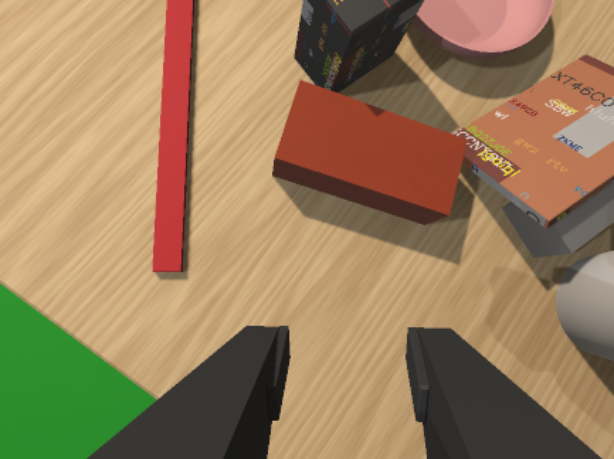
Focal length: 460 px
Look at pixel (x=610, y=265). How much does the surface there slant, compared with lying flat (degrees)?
Around 87 degrees
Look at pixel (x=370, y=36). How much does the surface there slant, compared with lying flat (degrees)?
Around 90 degrees
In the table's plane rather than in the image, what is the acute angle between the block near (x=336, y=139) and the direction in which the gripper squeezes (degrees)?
Around 15 degrees
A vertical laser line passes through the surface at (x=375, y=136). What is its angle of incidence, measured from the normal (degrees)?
Around 0 degrees
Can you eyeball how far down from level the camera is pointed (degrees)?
Around 80 degrees
